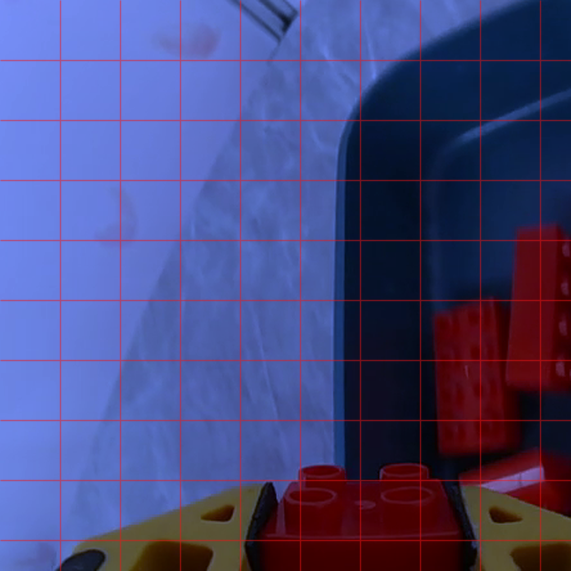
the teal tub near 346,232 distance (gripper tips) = 16 cm.
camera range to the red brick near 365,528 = 8 cm.
